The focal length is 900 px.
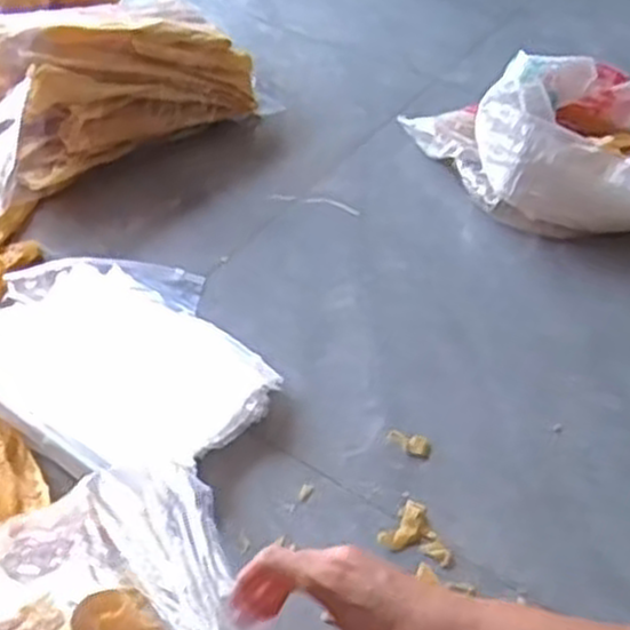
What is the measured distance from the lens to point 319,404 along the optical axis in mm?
1055

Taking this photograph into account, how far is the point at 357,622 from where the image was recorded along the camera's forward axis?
47.7cm

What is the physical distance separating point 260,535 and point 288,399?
0.178 m

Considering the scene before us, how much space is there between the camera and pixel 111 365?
1076 millimetres

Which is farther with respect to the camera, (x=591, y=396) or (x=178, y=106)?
(x=178, y=106)

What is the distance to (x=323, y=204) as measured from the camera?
1328mm

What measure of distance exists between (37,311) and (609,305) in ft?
2.368

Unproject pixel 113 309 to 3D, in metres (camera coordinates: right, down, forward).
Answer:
(-0.256, -0.007, 1.146)

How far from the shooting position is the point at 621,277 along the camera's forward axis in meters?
1.189

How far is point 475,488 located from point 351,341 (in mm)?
251

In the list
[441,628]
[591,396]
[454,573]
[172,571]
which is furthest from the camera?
[591,396]

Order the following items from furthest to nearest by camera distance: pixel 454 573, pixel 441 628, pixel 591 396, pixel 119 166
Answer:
pixel 119 166 → pixel 591 396 → pixel 454 573 → pixel 441 628

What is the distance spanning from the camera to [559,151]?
3.897 feet

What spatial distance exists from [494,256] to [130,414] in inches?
20.90

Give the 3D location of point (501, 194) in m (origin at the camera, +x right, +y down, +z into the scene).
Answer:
(0.251, -0.162, 1.227)

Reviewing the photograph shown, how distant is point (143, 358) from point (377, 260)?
0.350 meters

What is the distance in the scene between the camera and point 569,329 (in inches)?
44.69

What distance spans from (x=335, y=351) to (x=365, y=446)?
15.2 centimetres

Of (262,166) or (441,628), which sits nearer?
(441,628)

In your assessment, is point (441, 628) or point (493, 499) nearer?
point (441, 628)

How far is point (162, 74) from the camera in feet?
4.462

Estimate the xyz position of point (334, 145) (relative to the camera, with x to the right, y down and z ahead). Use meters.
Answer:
(0.030, -0.266, 1.422)

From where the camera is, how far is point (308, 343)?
1131 millimetres
